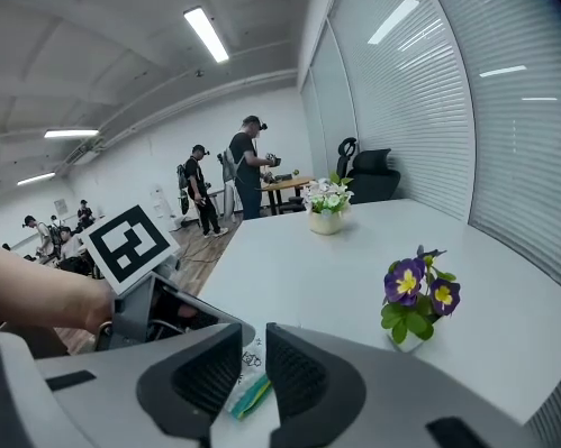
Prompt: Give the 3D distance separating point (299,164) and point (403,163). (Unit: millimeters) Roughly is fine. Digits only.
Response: 2847

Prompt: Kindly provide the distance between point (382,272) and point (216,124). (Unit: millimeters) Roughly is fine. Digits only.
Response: 4063

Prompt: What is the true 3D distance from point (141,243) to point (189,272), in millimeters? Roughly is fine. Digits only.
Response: 2237

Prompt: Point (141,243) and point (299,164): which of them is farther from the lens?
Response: point (299,164)

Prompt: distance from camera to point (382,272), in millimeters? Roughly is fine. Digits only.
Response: 388

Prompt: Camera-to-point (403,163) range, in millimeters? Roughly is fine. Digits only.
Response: 927

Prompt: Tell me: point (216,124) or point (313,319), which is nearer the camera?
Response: point (313,319)

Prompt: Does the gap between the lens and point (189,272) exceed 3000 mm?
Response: No.

